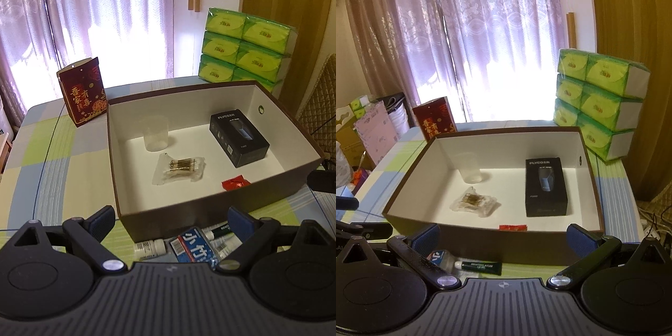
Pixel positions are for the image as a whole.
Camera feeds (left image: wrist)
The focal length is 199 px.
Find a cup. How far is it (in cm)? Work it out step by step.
Pixel: (155, 136)
Edges: (152, 115), (160, 150)
Size in pixels = sqrt((160 - 152)**2 + (150 - 115)**2) = 36 px
Physical size ~ 7.8 cm
Depth = focal length * physical size / size in pixels = 199 * 7.8 / 36 = 43.1 cm
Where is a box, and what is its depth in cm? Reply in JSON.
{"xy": [253, 197], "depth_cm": 27.8}
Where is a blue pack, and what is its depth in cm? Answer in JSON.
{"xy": [195, 247], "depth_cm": 26.2}
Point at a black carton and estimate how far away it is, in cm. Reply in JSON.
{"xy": [238, 137], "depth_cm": 39.2}
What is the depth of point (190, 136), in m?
0.458
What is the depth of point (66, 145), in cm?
44.8
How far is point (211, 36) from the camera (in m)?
0.523
